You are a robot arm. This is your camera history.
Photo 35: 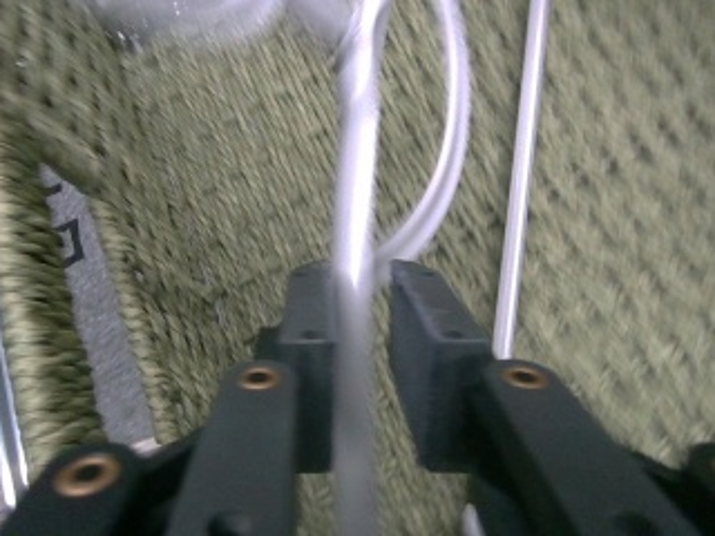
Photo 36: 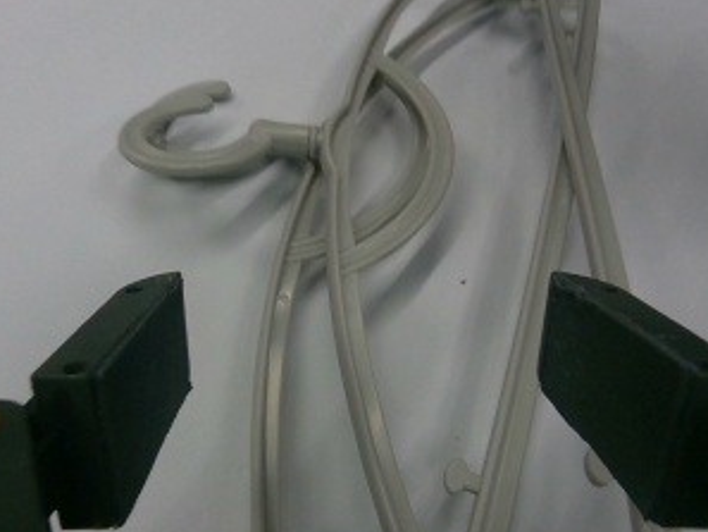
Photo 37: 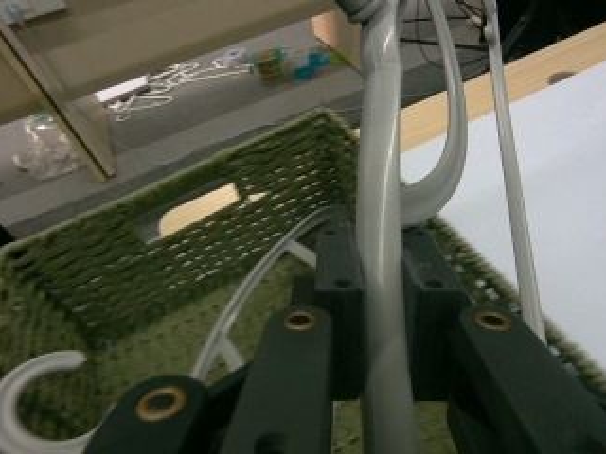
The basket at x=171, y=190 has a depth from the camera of 30.8 centimetres.
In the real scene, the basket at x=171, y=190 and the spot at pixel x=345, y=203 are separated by 15.0 centimetres, point to point.
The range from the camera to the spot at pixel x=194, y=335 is 33.8 centimetres.
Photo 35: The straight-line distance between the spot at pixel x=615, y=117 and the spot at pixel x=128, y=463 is 20.8 centimetres.
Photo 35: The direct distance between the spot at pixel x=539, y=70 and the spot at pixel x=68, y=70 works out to 18.0 centimetres.
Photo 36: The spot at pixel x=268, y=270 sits 20.3 centimetres from the camera.
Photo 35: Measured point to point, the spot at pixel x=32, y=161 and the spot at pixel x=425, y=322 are 9.6 centimetres apart.
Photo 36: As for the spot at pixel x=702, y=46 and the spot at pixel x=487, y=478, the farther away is the spot at pixel x=702, y=46.
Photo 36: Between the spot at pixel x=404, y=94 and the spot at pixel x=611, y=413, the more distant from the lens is the spot at pixel x=404, y=94.
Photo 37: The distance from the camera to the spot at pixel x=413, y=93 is 157.1 centimetres.
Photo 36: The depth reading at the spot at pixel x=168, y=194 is 21.9 centimetres.
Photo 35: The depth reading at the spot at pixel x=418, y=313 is 8.4 centimetres.
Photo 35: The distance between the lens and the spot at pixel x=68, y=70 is 15.4 centimetres.
